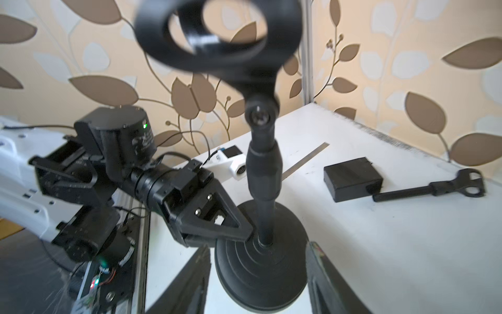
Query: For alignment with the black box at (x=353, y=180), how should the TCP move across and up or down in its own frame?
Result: right 21 centimetres, down 13 centimetres
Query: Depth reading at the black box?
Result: 38 centimetres
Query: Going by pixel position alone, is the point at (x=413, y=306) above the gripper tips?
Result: no
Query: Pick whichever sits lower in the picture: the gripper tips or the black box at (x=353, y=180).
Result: the gripper tips
